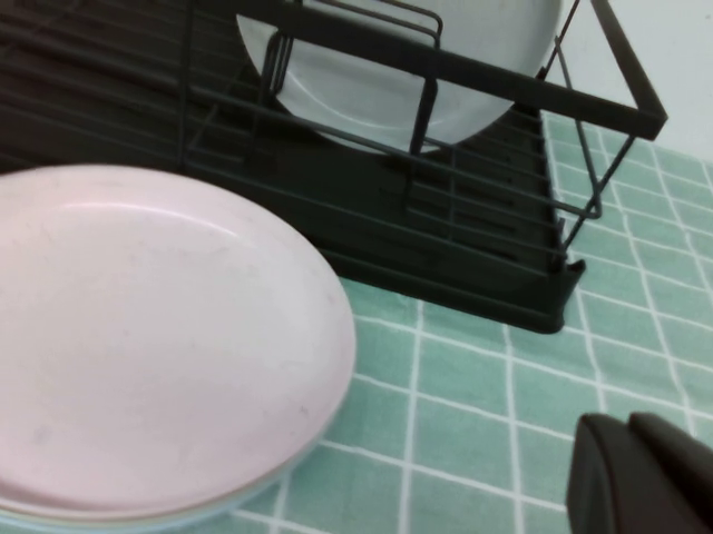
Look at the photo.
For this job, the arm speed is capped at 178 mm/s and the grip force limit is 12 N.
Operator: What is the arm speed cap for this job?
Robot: 178 mm/s
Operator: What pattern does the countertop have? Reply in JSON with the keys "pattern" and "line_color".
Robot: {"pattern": "grid of square tiles", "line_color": "white"}
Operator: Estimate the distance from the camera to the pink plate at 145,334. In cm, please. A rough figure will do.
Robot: Approximately 29 cm.
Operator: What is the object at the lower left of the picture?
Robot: It is a pale pink plate.
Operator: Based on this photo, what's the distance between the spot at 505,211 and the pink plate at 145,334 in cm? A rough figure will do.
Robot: The distance is about 23 cm.
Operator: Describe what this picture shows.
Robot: A pale pink plate sits on a green tiled surface in front of a black dish rack that holds a white plate.
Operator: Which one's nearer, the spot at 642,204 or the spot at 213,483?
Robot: The spot at 213,483 is closest.
